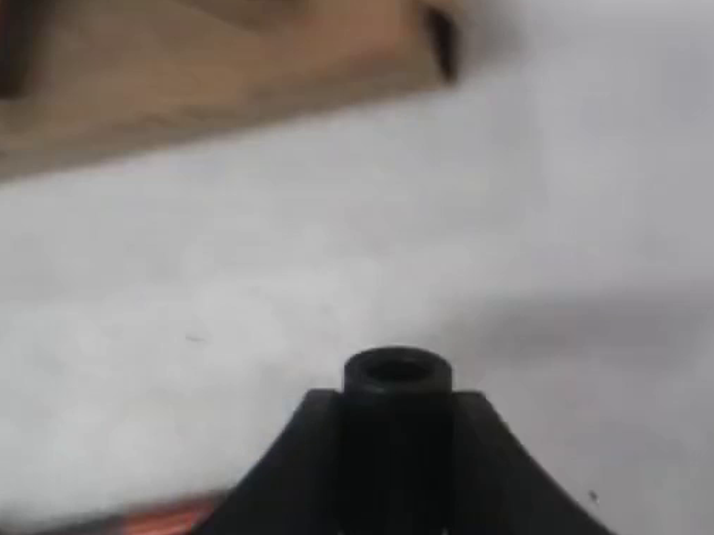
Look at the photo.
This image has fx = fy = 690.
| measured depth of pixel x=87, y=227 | 170 mm |
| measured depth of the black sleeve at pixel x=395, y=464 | 105 mm |
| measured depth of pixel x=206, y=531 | 79 mm |
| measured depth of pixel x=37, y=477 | 174 mm |
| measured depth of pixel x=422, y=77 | 153 mm |
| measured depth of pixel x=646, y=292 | 146 mm |
